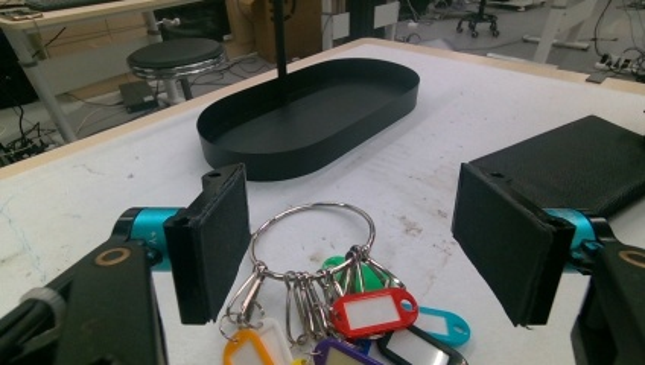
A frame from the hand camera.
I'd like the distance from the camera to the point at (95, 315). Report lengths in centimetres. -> In this image, the depth of the point at (95, 315) is roughly 5.2 cm.
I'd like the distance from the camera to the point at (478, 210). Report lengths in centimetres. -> In this image, the depth of the point at (478, 210) is roughly 9.4 cm.
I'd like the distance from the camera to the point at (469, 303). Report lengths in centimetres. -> In this image, the depth of the point at (469, 303) is roughly 19.6 cm.
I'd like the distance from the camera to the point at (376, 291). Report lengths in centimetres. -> In this image, the depth of the point at (376, 291) is roughly 18.2 cm.
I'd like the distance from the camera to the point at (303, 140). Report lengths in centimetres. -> In this image, the depth of the point at (303, 140) is roughly 35.9 cm.
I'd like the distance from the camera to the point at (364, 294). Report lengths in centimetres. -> In this image, the depth of the point at (364, 294) is roughly 18.0 cm.
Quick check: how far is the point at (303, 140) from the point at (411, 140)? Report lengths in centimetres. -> The estimated distance from the point at (411, 140) to the point at (303, 140) is 11.5 cm.
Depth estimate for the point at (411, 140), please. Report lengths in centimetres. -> The scene depth at the point at (411, 140) is 35.1 cm.
